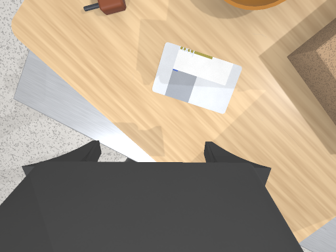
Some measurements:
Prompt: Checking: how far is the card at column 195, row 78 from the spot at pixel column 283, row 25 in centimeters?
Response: 10.1

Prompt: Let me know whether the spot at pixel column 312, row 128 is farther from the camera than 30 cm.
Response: No

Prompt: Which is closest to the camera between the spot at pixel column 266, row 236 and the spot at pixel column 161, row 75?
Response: spot at pixel column 266, row 236

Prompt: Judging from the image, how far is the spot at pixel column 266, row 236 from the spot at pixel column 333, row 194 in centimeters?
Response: 23.8

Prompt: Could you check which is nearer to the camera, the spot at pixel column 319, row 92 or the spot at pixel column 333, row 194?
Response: spot at pixel column 319, row 92

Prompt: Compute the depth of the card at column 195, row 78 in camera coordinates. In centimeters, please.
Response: 21.0

